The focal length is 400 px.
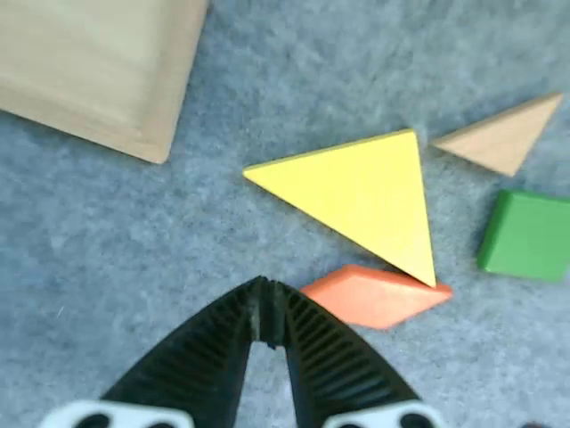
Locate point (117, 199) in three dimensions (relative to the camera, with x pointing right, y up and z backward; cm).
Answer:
(-7.6, 0.6, -17.1)

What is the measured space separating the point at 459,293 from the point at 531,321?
0.039 meters

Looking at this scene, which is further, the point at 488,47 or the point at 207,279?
the point at 207,279

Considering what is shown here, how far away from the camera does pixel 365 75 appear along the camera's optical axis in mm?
152

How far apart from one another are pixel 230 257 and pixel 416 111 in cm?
9.9

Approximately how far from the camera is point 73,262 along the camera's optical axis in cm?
18.2

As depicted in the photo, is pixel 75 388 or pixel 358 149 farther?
pixel 75 388

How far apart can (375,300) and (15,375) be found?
0.608 ft

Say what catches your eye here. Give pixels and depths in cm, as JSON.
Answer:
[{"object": "orange parallelogram", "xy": [374, 297], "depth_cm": 17.6}, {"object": "yellow triangle", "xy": [361, 201], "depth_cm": 16.0}, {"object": "natural-wood triangle", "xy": [500, 137], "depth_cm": 15.0}, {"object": "green square", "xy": [527, 235], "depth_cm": 16.4}]

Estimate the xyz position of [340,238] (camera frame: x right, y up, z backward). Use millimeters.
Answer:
(20, -11, -175)

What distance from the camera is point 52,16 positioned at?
0.474 ft

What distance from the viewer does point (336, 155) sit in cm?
15.4

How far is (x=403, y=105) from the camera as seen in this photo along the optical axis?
0.155 meters

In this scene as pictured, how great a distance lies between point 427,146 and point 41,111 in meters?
0.149

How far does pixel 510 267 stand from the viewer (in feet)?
0.556

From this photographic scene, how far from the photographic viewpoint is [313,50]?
0.489 ft

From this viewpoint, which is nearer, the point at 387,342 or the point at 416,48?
the point at 416,48

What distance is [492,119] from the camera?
151mm
